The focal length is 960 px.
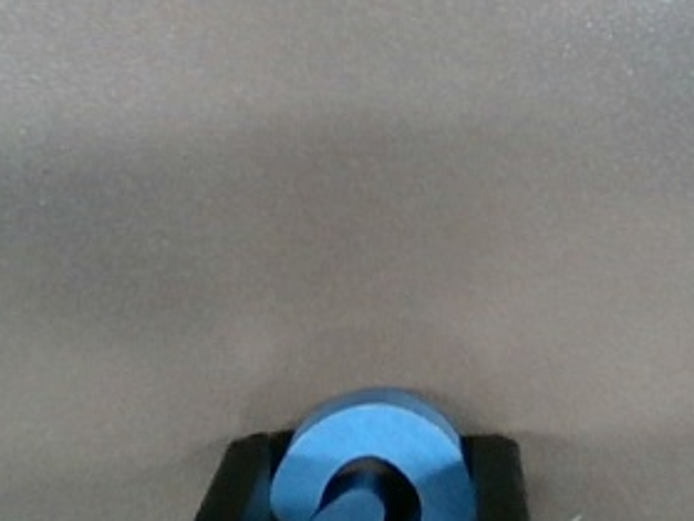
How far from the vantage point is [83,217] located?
0.160m

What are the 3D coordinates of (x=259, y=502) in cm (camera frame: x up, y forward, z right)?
(-3.6, 15.0, -1.3)

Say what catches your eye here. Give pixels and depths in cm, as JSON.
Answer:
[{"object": "blue letter", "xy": [370, 497], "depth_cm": 15.2}]

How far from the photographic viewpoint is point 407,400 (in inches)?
6.15

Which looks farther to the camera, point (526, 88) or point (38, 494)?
point (38, 494)

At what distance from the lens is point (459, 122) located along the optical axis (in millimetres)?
151

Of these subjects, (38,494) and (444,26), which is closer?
(444,26)

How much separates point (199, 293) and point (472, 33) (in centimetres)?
6.1

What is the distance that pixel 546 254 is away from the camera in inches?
6.03

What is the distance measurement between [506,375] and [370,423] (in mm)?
24

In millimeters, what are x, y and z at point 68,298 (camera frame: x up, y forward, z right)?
(-6, 163, -45)

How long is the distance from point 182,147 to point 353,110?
0.093ft

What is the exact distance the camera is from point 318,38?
15.0 cm

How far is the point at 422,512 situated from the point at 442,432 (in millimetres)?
12

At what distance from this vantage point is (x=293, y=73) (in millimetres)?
152

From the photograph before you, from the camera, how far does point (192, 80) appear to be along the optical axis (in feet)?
0.505

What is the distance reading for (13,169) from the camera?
0.160 m
